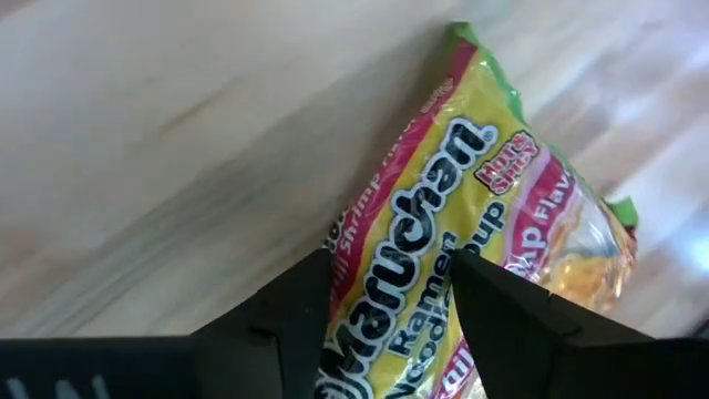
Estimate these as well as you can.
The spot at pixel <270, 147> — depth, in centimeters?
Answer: The spot at pixel <270, 147> sits about 9.3 centimeters away.
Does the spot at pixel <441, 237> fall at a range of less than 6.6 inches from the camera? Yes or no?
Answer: Yes
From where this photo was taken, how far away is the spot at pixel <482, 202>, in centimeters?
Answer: Roughly 10.1 centimeters from the viewpoint.
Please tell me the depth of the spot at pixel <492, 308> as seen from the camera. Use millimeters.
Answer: The depth is 79 millimeters.
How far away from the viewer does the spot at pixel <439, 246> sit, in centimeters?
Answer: That's 9.9 centimeters.
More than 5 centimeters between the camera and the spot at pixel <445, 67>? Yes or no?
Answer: Yes
